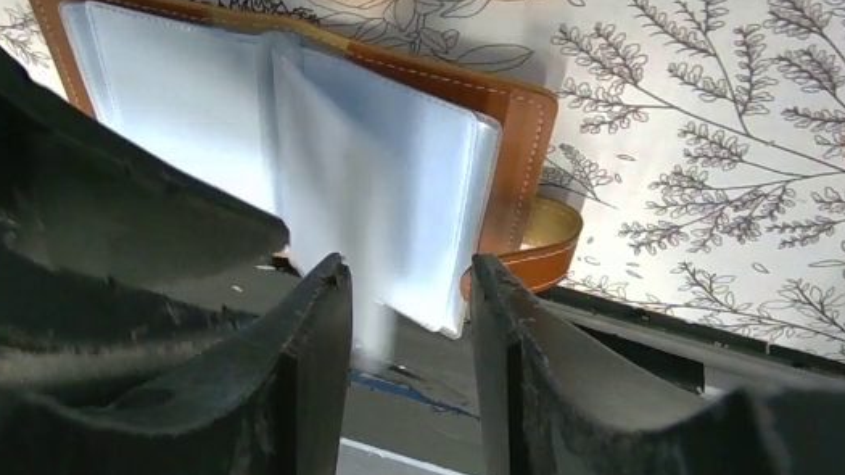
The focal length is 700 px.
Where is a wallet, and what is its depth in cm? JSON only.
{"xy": [375, 142], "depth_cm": 19.9}
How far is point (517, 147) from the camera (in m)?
0.19
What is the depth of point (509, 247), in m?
0.21
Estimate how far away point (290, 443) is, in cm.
8.2
